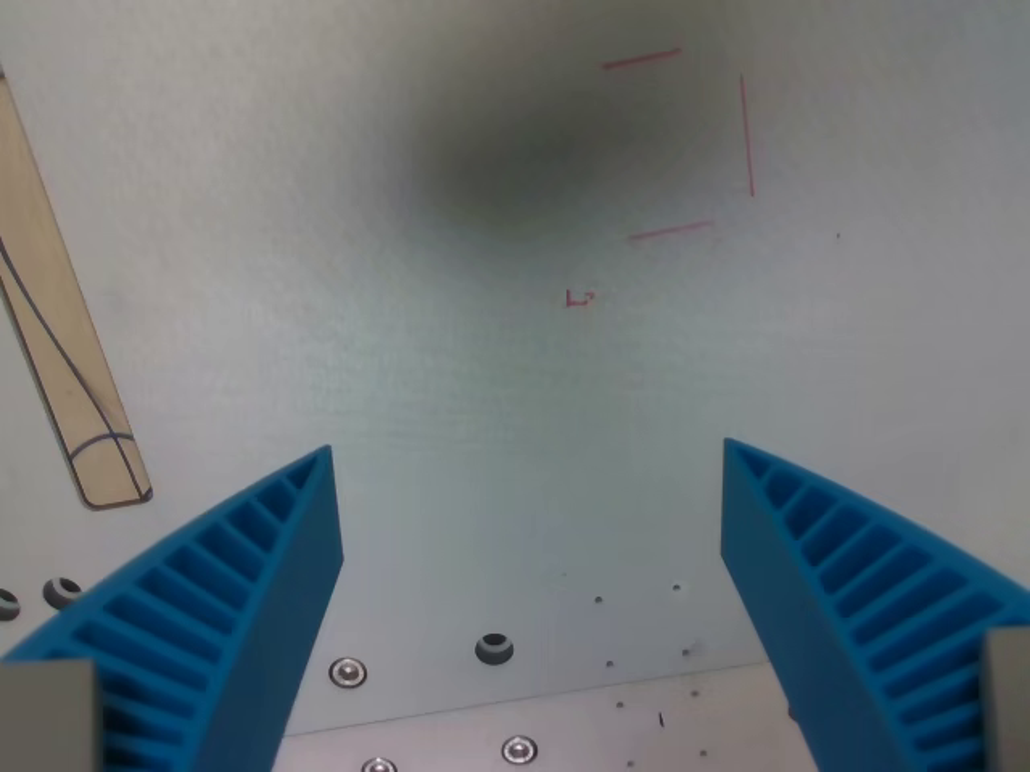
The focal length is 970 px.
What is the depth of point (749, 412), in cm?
41.9
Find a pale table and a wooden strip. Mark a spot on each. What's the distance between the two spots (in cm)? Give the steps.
Pale table: pixel (483, 402), depth ≈ 41.5 cm
Wooden strip: pixel (65, 338), depth ≈ 40.0 cm
Gap in the image plane ≈ 17.2 cm
Depth gap = 41.5 − 40.0 = 1.5 cm
Distance = √(gap in the image plane² + depth gap²) = √(17.2² + 1.5²) = 17.3 cm
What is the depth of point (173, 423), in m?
0.417
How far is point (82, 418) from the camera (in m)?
0.415
